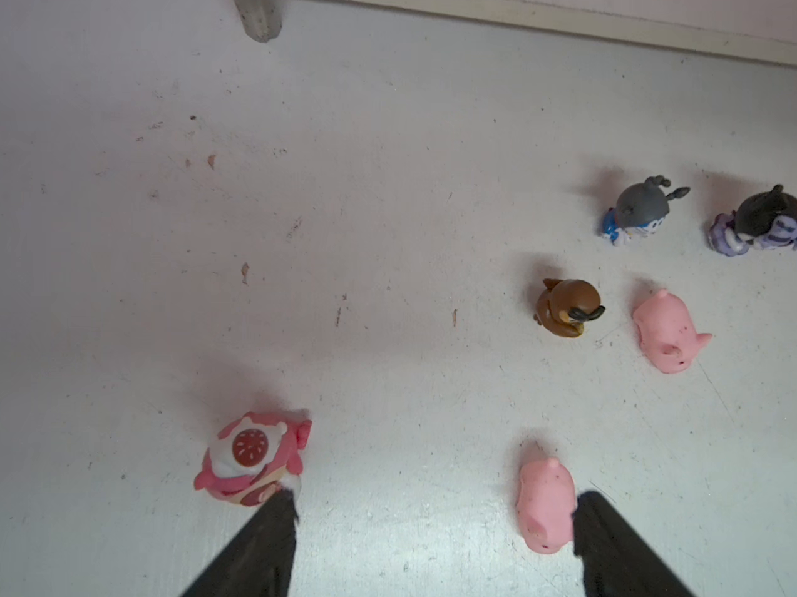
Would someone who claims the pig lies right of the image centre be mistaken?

no

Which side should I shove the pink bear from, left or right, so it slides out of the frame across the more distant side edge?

left

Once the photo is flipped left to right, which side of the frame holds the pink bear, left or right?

right

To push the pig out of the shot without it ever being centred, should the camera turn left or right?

left

